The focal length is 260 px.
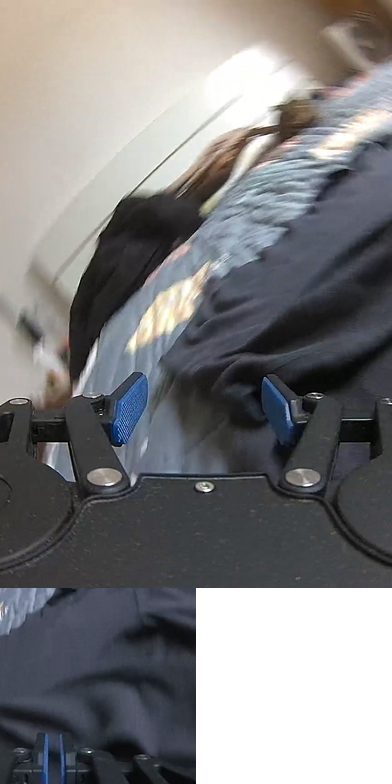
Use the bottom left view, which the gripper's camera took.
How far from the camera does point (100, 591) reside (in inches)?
15.60

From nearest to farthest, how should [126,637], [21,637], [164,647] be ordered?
[164,647]
[126,637]
[21,637]

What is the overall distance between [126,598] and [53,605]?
17.7 centimetres

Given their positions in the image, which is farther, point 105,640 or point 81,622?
point 81,622

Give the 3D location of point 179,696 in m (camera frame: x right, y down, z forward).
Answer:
(0.072, 0.009, 0.218)

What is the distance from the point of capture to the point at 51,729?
0.286 metres

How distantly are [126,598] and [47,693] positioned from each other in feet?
0.555

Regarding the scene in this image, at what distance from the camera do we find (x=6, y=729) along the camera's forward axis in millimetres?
331

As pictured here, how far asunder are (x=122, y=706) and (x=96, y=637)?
0.120 m

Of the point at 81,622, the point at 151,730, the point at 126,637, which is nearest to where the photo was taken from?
the point at 151,730

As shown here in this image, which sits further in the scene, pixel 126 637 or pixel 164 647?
pixel 126 637

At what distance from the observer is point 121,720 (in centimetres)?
24.1

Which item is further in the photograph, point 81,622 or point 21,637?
point 21,637

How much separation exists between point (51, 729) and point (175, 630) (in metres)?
0.171

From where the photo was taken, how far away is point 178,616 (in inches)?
9.63

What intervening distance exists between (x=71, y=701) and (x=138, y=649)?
0.314 ft

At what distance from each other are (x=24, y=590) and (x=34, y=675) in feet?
1.178

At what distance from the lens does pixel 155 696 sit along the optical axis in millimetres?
232

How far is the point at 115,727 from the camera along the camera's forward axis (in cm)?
24.0

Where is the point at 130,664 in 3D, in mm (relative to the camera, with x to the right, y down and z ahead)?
(34, -22, 271)

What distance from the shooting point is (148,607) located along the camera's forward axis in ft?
0.950

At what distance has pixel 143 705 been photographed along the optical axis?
0.235 m

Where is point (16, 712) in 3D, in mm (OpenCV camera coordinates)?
(-110, 37, 341)
